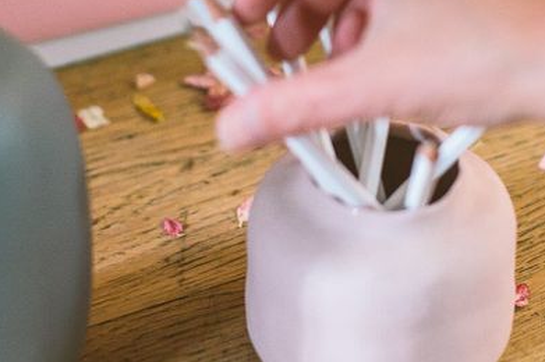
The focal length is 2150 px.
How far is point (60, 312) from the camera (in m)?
0.752
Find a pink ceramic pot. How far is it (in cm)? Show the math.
Pixel: (381, 287)
Edge pixels: (247, 298), (512, 273)
Apparent span = sqrt((512 - 247)^2 + (298 - 273)^2) = 266 px
Real span ≈ 9.5 cm
Distance = focal length * real span / apparent span = 2150 * 9.5 / 266 = 76.8 cm
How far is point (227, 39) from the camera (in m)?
0.750
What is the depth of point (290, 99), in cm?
70.1
